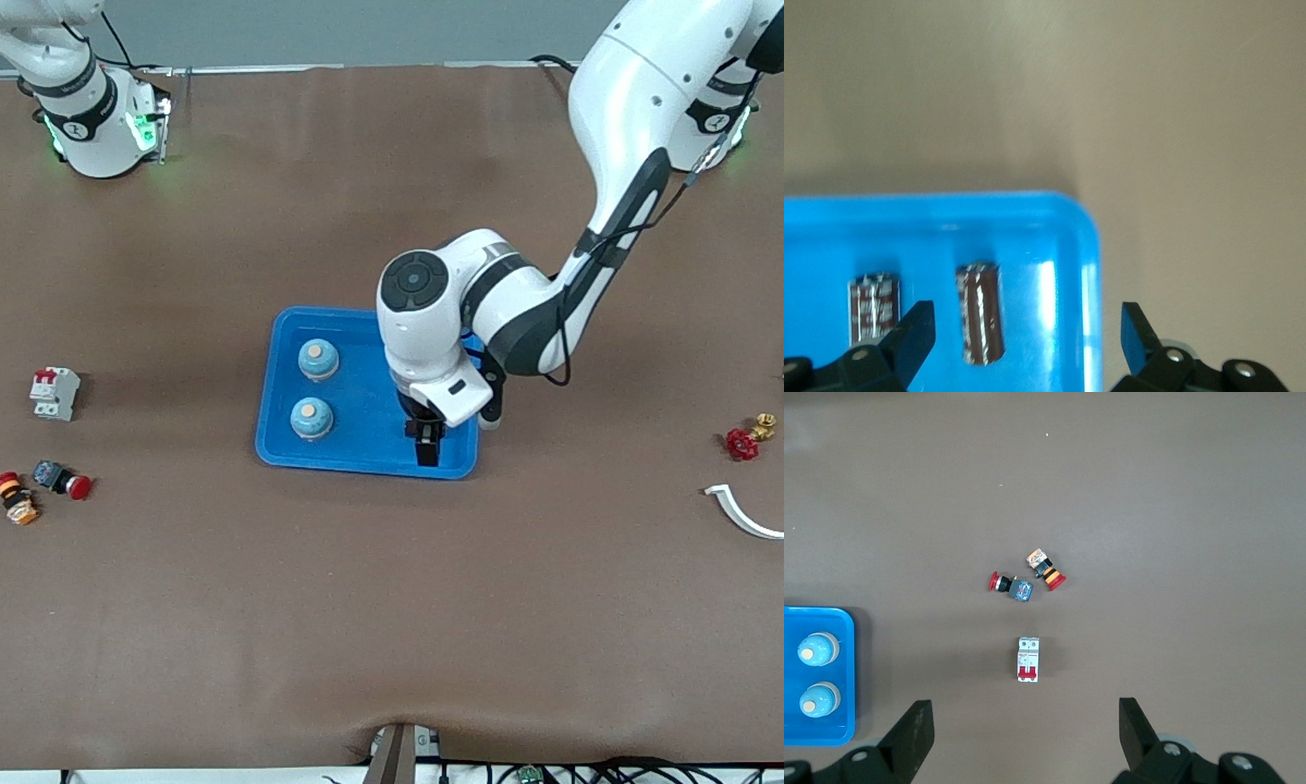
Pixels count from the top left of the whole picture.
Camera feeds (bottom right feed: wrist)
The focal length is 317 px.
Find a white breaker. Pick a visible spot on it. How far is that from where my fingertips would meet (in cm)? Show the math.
Where the fingertips would meet: pixel (1025, 704), depth ≈ 16.4 cm
White breaker: pixel (1029, 659), depth ≈ 54.8 cm
Ahead = object depth − fingertip depth = 54.8 − 16.4 = 38.4 cm
Right of the fingertips ≈ -2.0 cm
Down from the fingertips ≈ 6.2 cm
Distance = √(ahead² + right² + down²) = √(38.4² + (-2.0)² + 6.2²) = 38.9 cm
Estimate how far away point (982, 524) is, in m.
0.60
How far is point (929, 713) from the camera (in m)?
0.14
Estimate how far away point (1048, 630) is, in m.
0.61
